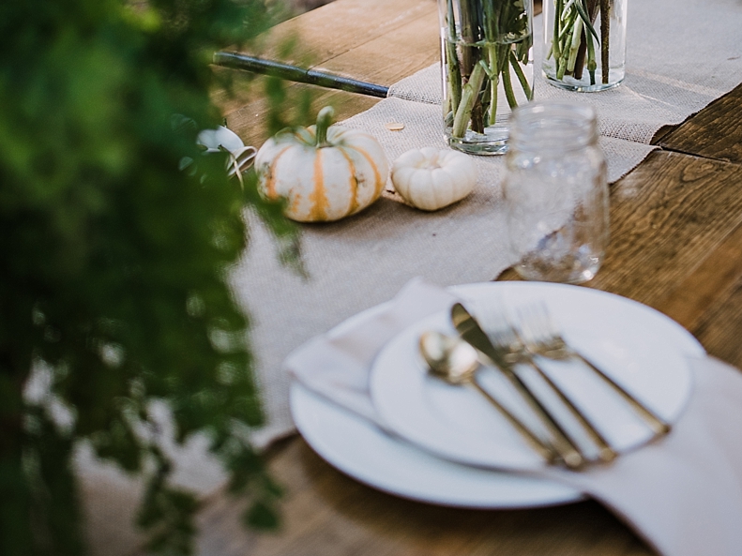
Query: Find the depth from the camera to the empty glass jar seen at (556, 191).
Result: 139.6cm
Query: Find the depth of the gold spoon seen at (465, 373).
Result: 125.8cm
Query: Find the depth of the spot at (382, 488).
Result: 118.7cm
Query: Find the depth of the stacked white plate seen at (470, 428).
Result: 121.0cm
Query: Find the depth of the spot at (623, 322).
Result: 132.0cm
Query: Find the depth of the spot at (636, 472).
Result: 118.4cm
